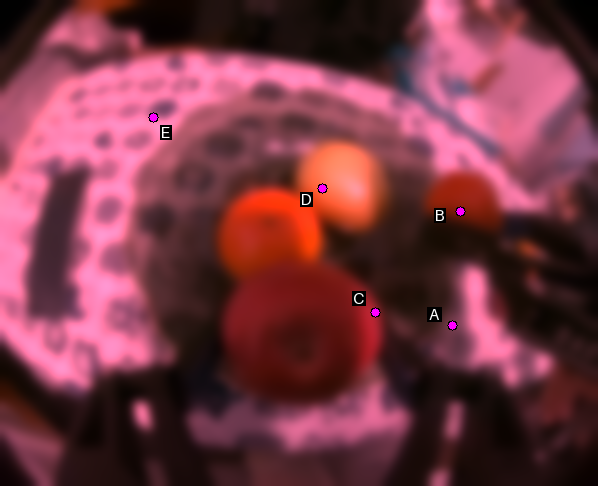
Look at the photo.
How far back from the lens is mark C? Close to 8.6 cm.
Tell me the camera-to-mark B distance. That's 9.0 cm.
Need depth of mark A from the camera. Depth: 16.7 cm.
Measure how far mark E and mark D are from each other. About 21.6 cm.
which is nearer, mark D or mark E mark D
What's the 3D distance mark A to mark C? About 14.3 cm apart.
